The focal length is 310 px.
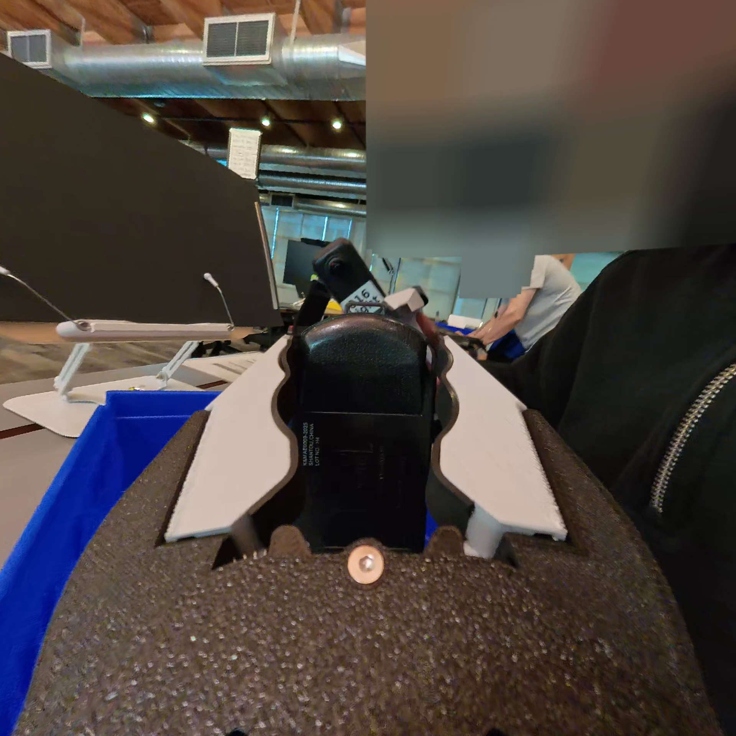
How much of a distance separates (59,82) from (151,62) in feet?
12.981

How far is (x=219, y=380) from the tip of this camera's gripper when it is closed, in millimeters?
606

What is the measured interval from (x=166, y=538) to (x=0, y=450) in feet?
1.450

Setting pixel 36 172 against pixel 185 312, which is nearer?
pixel 36 172

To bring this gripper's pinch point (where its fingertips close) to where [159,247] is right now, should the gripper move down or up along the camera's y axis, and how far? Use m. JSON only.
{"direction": "up", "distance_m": 0.157}

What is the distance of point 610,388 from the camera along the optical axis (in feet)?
0.859

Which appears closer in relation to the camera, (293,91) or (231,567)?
(231,567)

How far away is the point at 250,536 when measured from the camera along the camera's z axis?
0.064 metres

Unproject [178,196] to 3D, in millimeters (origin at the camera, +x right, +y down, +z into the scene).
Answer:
(-291, -263, 475)

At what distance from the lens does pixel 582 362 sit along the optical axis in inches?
11.95

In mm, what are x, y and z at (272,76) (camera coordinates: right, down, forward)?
(-805, -2463, 2609)

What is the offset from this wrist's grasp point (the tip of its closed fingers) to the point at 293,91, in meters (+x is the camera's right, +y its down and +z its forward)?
(-0.661, -2.445, 2.597)

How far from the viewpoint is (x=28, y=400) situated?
0.428 meters

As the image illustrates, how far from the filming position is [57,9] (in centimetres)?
322.1

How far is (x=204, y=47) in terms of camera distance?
8.456 feet

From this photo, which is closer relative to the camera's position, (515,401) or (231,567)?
(231,567)

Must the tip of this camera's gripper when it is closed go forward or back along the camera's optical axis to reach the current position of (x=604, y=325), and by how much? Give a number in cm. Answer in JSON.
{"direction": "forward", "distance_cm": 12.5}

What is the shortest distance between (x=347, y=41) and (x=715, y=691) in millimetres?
3446

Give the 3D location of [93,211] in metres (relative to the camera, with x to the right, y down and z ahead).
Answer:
(-0.334, -0.191, 0.375)

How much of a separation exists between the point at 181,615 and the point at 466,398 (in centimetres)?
8.1

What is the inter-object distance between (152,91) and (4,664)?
481.6 cm

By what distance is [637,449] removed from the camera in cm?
22.4

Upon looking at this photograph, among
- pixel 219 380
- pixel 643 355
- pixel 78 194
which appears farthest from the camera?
pixel 219 380

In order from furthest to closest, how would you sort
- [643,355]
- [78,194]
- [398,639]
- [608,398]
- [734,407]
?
[78,194], [608,398], [643,355], [734,407], [398,639]

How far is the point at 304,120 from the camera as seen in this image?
4.124 m

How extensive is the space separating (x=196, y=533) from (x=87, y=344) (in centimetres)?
45.4

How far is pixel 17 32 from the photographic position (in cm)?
321.8
